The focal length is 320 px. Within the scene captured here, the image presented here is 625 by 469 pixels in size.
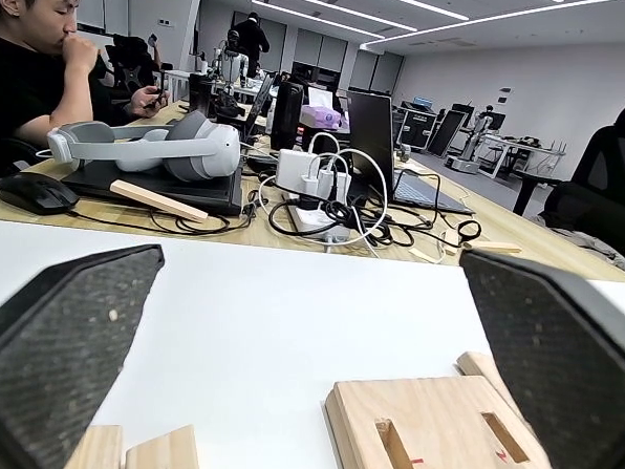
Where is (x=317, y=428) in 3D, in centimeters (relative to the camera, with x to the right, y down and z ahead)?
(0.3, 14.4, 23.0)

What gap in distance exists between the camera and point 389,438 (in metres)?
0.216

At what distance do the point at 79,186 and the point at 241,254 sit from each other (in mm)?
282

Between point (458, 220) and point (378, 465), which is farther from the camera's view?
point (458, 220)

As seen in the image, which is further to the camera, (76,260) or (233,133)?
(233,133)

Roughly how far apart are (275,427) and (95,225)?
0.372 metres

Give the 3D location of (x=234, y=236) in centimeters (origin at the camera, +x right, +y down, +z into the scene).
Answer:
(-12.1, 0.3, 48.9)

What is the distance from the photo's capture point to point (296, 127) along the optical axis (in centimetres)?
112.3

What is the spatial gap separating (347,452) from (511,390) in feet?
0.583

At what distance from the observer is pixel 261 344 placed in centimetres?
29.6

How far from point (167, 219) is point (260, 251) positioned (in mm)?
158

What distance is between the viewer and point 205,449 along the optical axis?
202 mm

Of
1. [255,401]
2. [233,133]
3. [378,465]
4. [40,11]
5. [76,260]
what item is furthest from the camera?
[40,11]

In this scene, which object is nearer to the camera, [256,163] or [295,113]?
[256,163]

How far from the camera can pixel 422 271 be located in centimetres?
50.3

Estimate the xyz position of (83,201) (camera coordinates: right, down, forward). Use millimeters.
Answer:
(-346, -48, 482)

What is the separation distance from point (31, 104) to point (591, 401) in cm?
111.2

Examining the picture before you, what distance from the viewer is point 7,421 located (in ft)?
0.145

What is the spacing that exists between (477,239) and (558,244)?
0.247 m

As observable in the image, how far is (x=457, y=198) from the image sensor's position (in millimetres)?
1024

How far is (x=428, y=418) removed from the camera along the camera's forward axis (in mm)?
226

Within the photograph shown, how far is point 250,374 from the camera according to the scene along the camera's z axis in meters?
0.263

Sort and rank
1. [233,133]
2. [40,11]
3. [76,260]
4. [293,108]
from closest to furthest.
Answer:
[76,260], [233,133], [40,11], [293,108]
